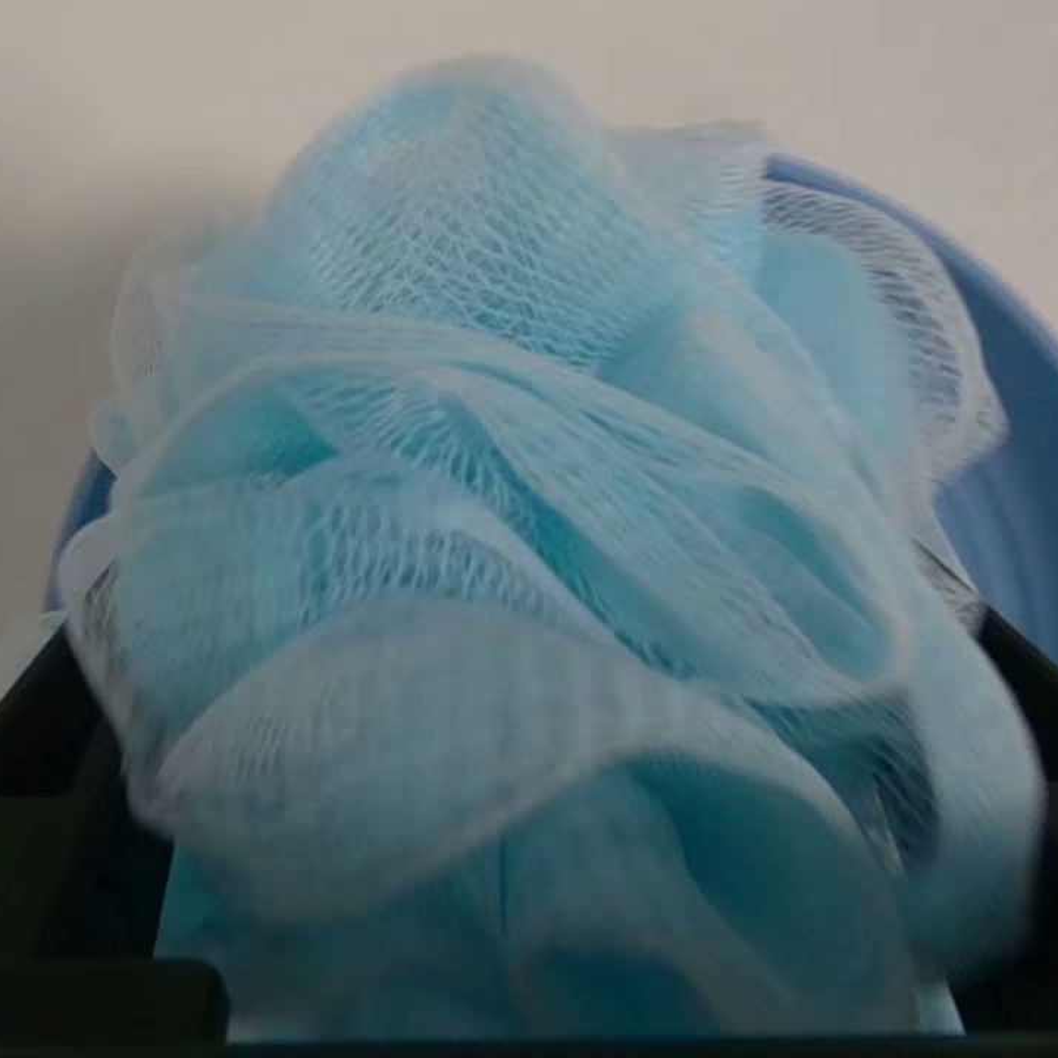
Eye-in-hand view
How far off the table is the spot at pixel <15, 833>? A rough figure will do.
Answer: 13 cm
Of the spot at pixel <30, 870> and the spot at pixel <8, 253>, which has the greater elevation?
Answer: The spot at pixel <30, 870>
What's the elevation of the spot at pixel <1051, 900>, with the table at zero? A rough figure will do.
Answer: 13 cm
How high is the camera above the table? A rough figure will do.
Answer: 20 cm
